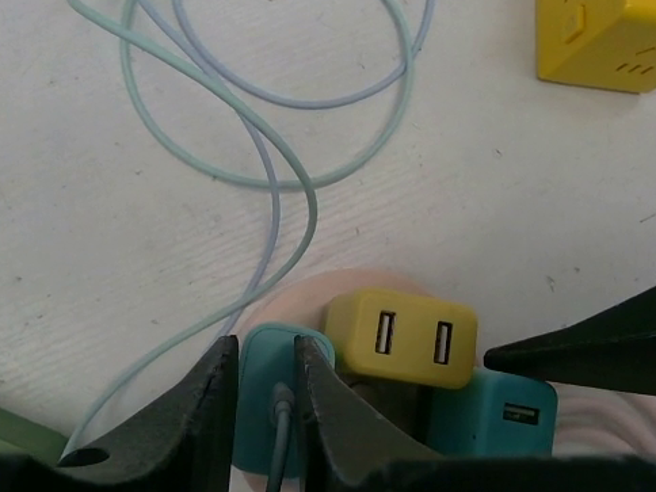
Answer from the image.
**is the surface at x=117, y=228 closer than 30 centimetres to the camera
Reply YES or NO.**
YES

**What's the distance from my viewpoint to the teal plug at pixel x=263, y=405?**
approximately 14.3 centimetres

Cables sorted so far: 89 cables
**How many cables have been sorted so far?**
So far, 89 cables have been sorted.

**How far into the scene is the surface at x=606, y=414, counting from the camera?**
approximately 24.4 centimetres

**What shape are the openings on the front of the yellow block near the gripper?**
They are narrow rectangular slots.

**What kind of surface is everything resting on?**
Things are resting on a pale, whitish surface with faint streaks and small dark specks.

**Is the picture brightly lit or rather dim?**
It is rather dim, with muted, greyish light.

